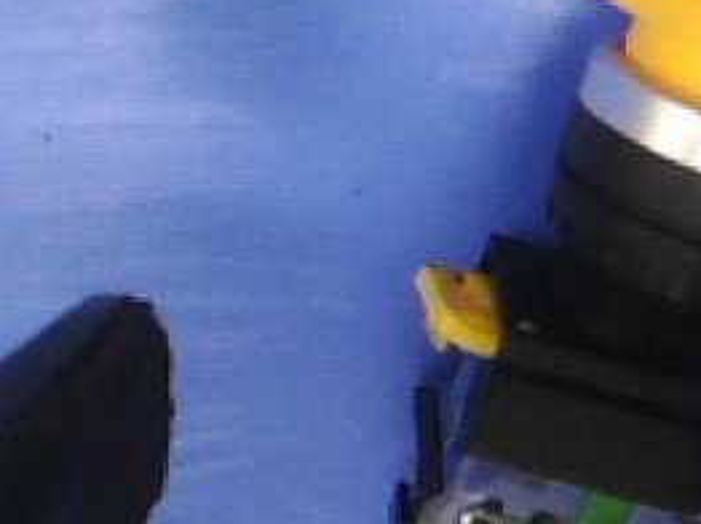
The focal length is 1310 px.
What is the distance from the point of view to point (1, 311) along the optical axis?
165mm

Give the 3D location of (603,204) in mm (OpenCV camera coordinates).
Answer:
(25, -6, 131)

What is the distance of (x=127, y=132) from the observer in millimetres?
157

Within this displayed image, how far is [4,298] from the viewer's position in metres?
0.164

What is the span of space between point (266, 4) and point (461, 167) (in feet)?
0.099

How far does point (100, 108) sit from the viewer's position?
0.157 m

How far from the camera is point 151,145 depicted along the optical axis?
158 millimetres

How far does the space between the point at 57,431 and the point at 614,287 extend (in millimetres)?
58

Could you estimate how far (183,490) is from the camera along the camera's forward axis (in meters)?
0.172

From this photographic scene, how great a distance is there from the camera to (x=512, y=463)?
136 millimetres

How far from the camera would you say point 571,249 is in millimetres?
135

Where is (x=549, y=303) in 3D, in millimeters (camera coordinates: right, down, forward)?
(21, 5, 141)

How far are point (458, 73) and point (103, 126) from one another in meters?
0.042

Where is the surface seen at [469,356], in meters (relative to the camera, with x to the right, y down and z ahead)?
(0.013, 0.010, 0.144)

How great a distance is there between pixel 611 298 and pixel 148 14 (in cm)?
6.3

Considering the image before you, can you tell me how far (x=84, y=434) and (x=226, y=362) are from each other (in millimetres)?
60

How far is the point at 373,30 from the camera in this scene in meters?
0.153
